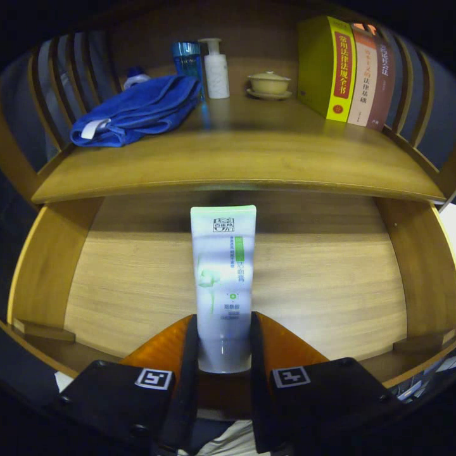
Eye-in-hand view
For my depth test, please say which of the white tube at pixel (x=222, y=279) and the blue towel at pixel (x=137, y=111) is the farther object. The blue towel
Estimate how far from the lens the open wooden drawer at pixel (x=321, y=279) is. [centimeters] 25 centimeters
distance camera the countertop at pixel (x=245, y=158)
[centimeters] 18 centimeters
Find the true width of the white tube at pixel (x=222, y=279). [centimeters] 3 centimeters
